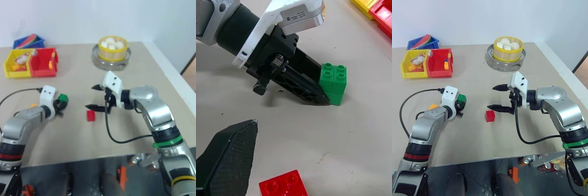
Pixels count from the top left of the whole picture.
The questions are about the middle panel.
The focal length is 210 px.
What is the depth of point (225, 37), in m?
0.21
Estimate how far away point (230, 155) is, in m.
0.07
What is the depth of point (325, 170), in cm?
19.6
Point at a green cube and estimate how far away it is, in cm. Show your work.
Position in the image: (336, 83)
Edges: (329, 103), (335, 65)
Apparent size = sqrt((335 - 329)^2 + (103 - 65)^2) = 38 px
Actual size: about 4.4 cm
Distance from the camera = focal length * actual size / apparent size = 210 * 4.4 / 38 = 24.3 cm
